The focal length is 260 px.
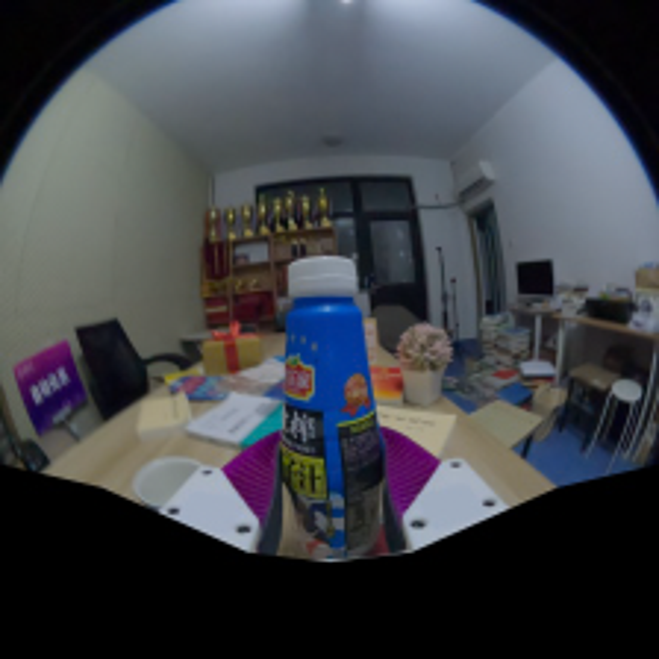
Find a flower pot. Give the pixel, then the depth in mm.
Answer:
(425,357), 468 mm

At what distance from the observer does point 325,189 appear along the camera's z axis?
11.050 feet

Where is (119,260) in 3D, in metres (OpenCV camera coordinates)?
(-1.758, -0.561, 1.509)

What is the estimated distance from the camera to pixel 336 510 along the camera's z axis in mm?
102

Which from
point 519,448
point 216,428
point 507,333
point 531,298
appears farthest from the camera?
point 531,298

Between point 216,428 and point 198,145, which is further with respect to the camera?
point 198,145

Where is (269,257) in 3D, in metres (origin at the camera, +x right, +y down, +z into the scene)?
(-0.816, -0.931, 3.236)

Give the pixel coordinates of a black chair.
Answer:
(119, 366)

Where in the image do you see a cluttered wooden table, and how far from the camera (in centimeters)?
[486,436], 34.0 centimeters

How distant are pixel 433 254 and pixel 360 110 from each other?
2289 mm

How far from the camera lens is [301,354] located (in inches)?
4.17

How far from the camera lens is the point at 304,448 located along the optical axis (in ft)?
0.340

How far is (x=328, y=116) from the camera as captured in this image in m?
2.184

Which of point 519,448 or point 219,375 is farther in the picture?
point 519,448

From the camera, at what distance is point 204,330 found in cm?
317.3

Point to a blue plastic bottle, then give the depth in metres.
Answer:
(328, 398), 0.102 metres

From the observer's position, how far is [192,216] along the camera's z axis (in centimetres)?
275.8

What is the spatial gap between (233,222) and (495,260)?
369.5 cm

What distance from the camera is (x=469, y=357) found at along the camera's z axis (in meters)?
2.399

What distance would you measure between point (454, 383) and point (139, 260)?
3171 millimetres

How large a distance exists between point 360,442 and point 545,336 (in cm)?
295.6
